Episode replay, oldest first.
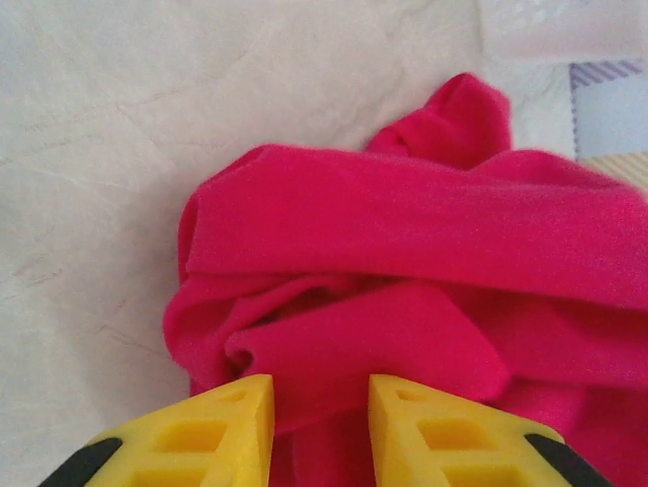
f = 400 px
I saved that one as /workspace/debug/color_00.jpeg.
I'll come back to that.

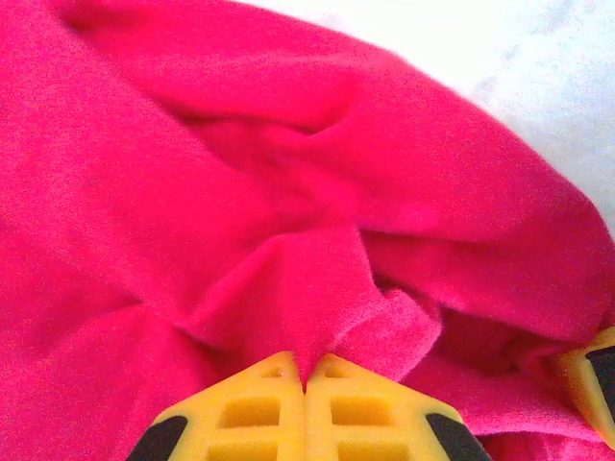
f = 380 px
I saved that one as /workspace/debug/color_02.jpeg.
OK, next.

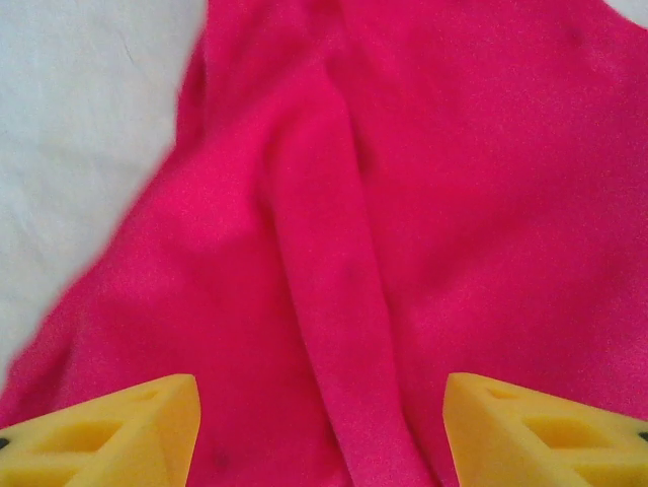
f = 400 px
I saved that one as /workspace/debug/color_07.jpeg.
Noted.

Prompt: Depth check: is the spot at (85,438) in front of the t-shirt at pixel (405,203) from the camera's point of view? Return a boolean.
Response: true

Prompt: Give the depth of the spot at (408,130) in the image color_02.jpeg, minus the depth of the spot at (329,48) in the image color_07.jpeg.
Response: -3.0 inches

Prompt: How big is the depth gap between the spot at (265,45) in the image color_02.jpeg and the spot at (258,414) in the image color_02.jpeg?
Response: about 3.2 inches

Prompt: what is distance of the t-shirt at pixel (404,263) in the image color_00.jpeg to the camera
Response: about 3.7 inches

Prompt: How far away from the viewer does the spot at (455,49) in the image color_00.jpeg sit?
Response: about 11.0 inches

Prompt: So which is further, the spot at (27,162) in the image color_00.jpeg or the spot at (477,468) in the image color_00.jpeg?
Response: the spot at (27,162) in the image color_00.jpeg

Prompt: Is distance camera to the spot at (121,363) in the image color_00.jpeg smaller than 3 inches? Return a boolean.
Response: false

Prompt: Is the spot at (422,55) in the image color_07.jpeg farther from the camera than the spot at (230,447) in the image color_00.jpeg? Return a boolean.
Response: true

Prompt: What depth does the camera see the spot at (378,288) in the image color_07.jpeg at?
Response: about 8.3 inches

